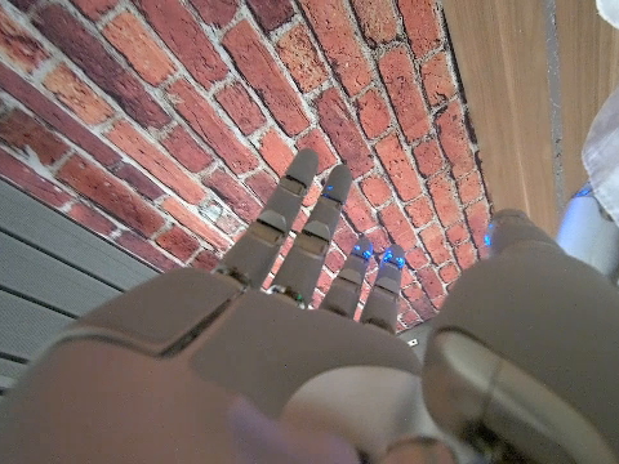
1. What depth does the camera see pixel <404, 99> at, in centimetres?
I'd estimate 55 cm.
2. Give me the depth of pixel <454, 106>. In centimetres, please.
It's 57 cm away.
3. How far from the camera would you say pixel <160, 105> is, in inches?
Depth: 22 in.
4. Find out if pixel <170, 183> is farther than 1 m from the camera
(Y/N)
N
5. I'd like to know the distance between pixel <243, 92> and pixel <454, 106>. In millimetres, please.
416 mm or so.
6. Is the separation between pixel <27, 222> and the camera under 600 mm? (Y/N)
N
